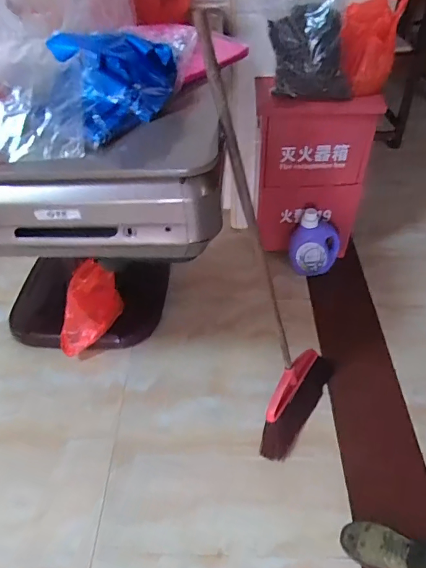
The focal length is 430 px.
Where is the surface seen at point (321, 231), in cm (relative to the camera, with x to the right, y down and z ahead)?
(38.9, -18.9, 152.6)

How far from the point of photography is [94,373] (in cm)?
129.4

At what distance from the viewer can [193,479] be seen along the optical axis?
1.091 metres

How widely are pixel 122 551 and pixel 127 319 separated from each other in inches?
29.14

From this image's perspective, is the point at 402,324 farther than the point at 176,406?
Yes

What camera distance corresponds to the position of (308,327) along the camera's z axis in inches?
56.77

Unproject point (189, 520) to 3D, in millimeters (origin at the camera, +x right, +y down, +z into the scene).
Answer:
(-57, 566, 1020)

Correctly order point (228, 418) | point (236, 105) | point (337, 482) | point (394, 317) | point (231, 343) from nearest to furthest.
point (337, 482)
point (228, 418)
point (231, 343)
point (394, 317)
point (236, 105)

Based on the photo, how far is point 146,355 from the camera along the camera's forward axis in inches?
51.94

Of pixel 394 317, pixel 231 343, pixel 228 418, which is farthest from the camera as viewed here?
pixel 394 317

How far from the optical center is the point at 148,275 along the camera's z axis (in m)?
1.490

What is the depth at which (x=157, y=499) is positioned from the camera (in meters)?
1.046

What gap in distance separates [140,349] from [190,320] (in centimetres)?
30.2

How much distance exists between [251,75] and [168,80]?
0.831 meters

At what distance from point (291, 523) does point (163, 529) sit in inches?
12.07

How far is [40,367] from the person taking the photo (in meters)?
1.313

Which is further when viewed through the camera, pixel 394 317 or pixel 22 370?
pixel 394 317

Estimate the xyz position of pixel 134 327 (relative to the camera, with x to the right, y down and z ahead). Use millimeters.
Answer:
(-282, 156, 1526)

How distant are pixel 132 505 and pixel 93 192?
0.756m

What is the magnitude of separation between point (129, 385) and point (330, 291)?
78.2 centimetres

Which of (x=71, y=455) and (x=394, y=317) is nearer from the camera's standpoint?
(x=71, y=455)

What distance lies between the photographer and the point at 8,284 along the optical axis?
164.9 cm

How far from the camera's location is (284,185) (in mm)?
1486
